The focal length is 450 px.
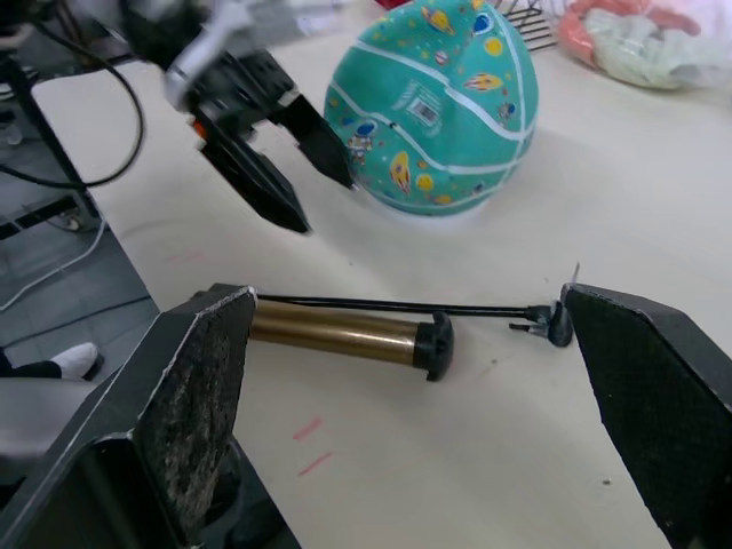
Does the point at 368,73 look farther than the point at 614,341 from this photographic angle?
Yes

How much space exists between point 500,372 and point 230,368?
0.766 feet

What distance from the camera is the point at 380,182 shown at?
1.123 feet

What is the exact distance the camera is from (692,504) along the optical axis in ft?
0.210

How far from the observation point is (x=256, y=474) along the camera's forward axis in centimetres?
25.0

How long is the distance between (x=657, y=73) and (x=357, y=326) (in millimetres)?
480

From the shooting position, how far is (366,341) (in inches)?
10.95

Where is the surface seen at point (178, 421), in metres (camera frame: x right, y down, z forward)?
(-0.027, 0.022, 0.064)

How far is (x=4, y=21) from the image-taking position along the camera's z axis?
272 mm

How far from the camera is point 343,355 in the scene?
29.8 cm

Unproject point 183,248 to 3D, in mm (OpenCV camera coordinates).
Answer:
(-160, -17, 384)

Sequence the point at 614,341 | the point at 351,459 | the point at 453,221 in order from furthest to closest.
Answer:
the point at 453,221, the point at 351,459, the point at 614,341

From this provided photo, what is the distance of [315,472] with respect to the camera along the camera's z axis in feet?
0.811

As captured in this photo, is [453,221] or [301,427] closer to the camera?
[301,427]

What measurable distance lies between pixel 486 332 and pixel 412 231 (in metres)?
0.116

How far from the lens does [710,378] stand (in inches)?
2.42

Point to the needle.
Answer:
(577,269)

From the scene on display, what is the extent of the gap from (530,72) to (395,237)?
0.158 meters
